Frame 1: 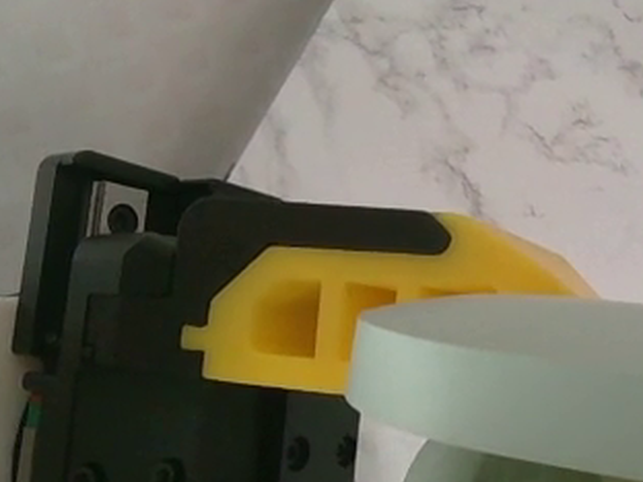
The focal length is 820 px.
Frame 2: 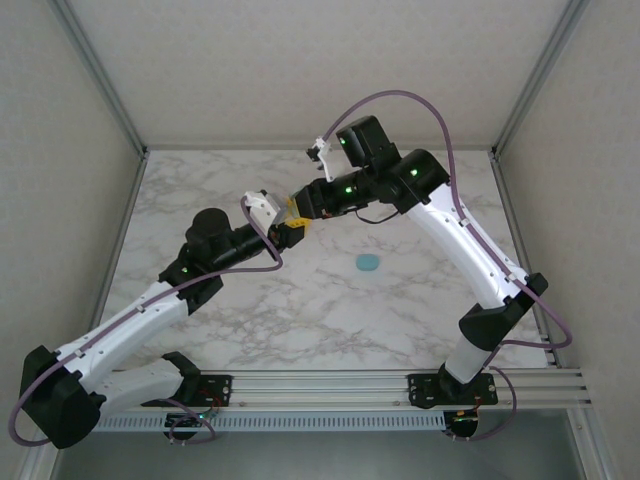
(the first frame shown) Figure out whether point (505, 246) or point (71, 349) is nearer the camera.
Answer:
The closer one is point (505, 246).
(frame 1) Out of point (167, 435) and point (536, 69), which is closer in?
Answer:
The closer one is point (167, 435).
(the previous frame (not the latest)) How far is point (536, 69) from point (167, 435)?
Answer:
43 cm
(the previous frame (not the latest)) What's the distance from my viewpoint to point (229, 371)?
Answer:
About 11 cm from the camera.
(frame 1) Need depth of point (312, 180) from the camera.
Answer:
About 64 cm from the camera.
